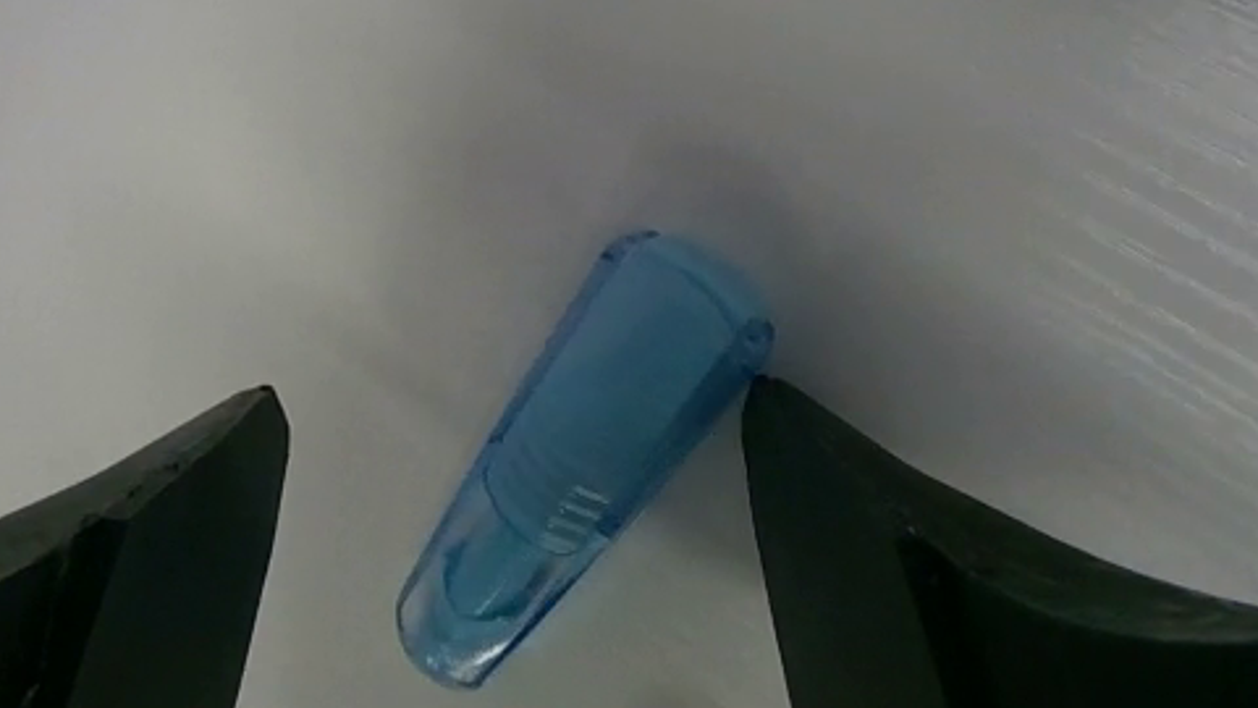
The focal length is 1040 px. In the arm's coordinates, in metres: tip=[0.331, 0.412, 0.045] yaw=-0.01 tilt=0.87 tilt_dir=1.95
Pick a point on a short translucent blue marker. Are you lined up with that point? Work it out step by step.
Short translucent blue marker: at (585, 449)
Going straight down, the gripper lands at: (522, 402)
Gap right in the picture ≈ 0.011 m
Gap up in the picture ≈ -0.006 m
Picture right, in the arm's axes = (cos(yaw), sin(yaw)) = (cos(-0.01), sin(-0.01)) = (1.000, -0.010)
Picture up, in the arm's axes = (-sin(yaw), cos(yaw)) = (0.010, 1.000)
Move = gap right × picture right + gap up × picture up = 0.011 × (1.000, -0.010) + (-0.006) × (0.010, 1.000) = (0.011, -0.006) m
Target = tip + move = (0.331, 0.412) + (0.011, -0.006) = (0.342, 0.406) m
Distance to move = √(0.011² + (-0.006)²) = 0.013 m
Lined up (within 0.02 m)? 0.013 < 0.02, so yes
